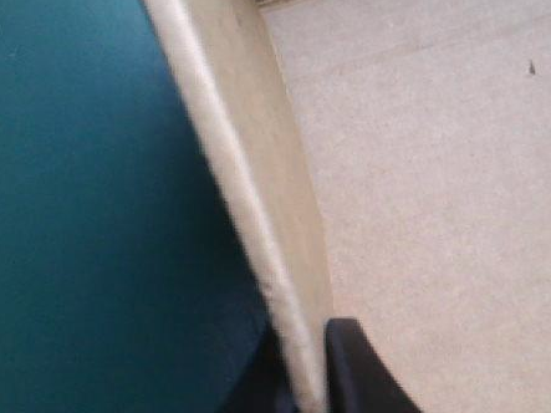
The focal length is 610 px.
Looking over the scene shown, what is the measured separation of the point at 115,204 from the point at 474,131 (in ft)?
0.348

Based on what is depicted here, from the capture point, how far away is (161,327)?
0.185 meters

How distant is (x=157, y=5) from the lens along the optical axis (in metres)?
0.075

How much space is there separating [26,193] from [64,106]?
1.04 inches

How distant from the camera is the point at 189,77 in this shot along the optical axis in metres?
0.078

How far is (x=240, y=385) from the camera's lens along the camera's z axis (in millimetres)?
92

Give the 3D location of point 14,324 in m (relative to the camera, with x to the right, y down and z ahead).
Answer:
(-0.074, 0.033, 0.181)

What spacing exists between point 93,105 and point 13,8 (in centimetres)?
3.1

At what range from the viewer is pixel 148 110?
17.3 cm

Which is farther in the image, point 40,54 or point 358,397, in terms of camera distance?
point 40,54

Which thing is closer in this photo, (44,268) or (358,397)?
(358,397)

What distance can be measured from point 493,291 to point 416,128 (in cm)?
5.7

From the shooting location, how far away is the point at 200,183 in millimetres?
178

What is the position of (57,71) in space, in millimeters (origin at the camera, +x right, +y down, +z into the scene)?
(-58, -36, 169)

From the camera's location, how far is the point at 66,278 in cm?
18.0

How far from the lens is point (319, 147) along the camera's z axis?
0.582ft

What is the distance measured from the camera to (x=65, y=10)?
0.547ft

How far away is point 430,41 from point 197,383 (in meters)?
0.123

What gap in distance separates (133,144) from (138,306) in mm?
47

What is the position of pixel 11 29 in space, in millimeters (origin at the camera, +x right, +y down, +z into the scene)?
(-69, -47, 167)
